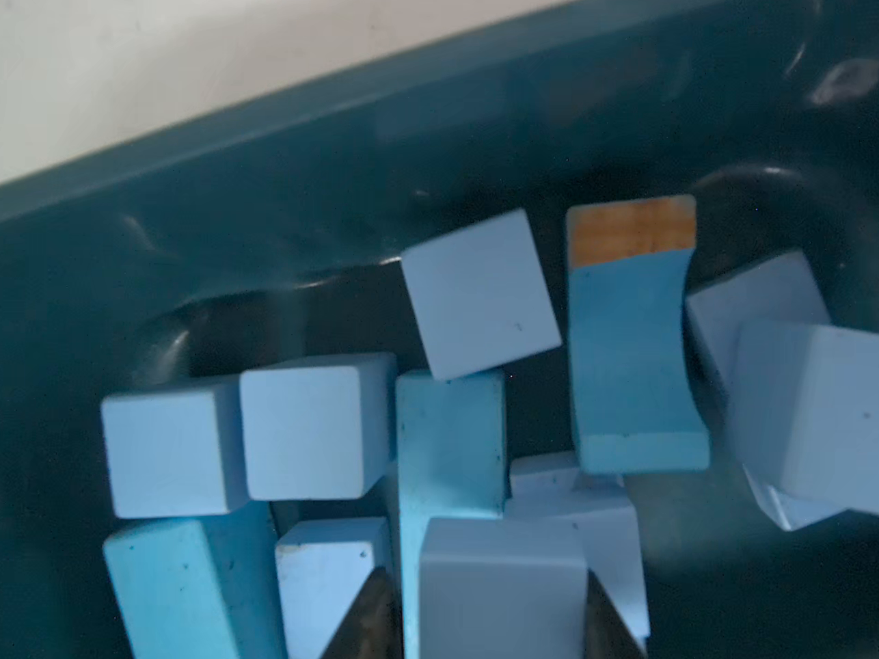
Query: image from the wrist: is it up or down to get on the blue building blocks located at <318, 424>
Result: Up
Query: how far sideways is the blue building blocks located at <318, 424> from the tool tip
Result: 1.6 inches left
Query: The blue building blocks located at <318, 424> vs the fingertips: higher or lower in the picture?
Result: Higher
